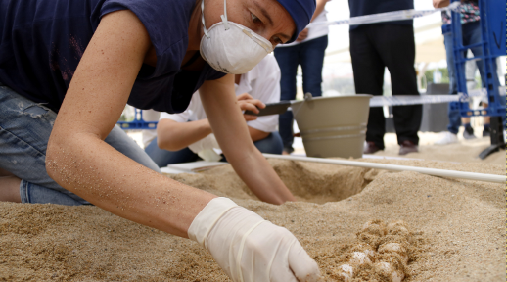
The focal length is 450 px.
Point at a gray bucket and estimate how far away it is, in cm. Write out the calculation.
Pixel: (333, 124)
Edges: (298, 125), (366, 123)
Span in pixels = sqrt((366 - 298)^2 + (125 - 123)^2) = 68 px
Actual span: about 25.6 cm
Distance from the camera = focal length * actual span / span in pixels = 450 * 25.6 / 68 = 169.4 cm
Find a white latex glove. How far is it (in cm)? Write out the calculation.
Pixel: (205, 144)
Edges: (188, 148), (217, 141)
Span in pixels = sqrt((217 - 188)^2 + (148 - 141)^2) = 30 px
Actual span: about 11.6 cm
Distance from the camera = focal length * actual span / span in pixels = 450 * 11.6 / 30 = 174.0 cm
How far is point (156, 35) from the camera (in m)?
0.837
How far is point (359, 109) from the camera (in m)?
1.652
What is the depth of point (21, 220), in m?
0.937
